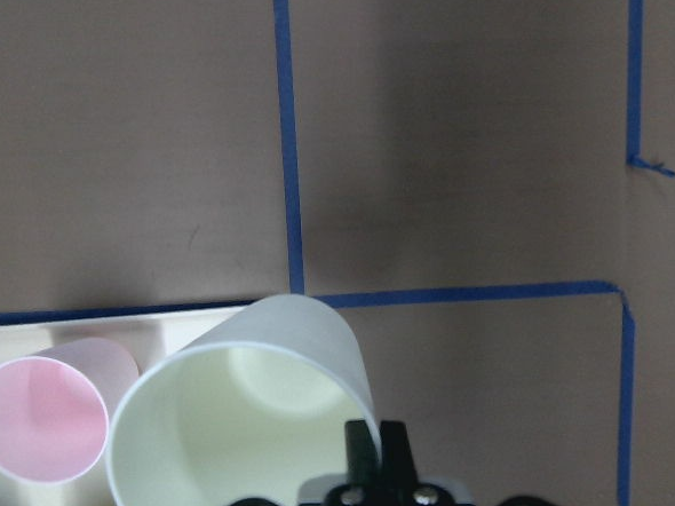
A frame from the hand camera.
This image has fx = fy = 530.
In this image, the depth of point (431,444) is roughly 39.1cm.
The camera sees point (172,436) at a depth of 18.3cm.
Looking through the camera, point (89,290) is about 37.2cm away.
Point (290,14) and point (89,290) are 23.3cm apart.
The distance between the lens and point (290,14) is 35.7cm.
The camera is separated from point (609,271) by 38.1cm.
